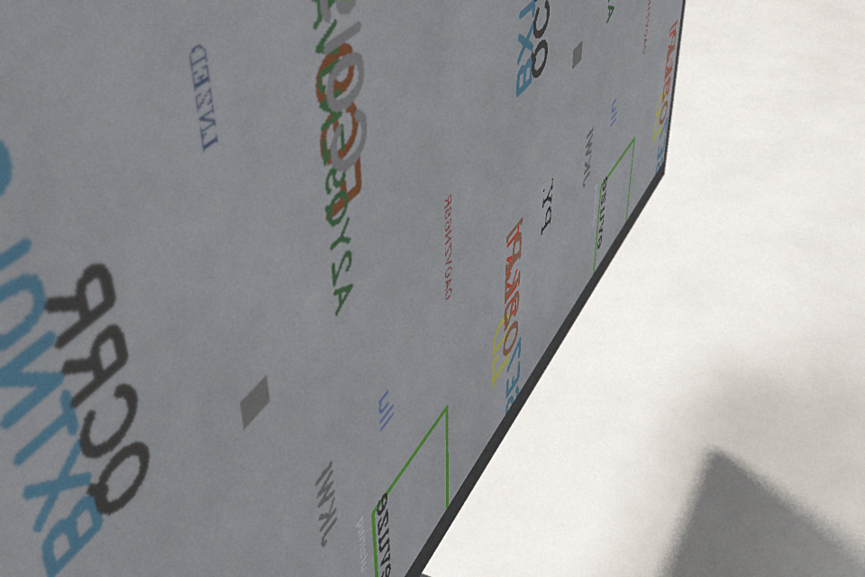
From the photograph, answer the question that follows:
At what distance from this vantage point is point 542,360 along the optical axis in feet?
1.262

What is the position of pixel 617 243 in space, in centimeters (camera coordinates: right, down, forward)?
(7.8, -1.9, 45.4)

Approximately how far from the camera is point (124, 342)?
15.8 centimetres

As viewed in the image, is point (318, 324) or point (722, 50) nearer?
point (318, 324)

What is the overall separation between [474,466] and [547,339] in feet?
0.211

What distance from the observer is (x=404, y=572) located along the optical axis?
0.297m

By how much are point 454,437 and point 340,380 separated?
0.289ft

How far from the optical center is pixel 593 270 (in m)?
0.422

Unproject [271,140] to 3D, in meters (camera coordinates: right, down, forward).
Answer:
(-0.027, -0.025, 0.182)

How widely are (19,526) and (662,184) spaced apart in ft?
2.235

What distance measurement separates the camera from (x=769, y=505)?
515 millimetres

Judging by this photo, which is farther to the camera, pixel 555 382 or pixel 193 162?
pixel 555 382

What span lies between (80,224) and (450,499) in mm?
198

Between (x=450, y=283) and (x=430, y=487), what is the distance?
2.42 inches

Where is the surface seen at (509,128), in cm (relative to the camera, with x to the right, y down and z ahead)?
(2.1, -4.3, 29.3)

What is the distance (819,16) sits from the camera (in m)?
1.062

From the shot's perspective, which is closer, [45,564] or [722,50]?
[45,564]

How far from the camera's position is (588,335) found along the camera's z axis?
0.629m

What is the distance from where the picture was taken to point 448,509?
12.71 inches

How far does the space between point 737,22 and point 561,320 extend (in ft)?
2.465

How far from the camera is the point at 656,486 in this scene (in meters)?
0.527

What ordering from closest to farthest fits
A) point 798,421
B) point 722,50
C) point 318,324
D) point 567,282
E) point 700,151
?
point 318,324
point 567,282
point 798,421
point 700,151
point 722,50

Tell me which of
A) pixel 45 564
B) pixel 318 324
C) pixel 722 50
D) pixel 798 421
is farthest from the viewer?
pixel 722 50
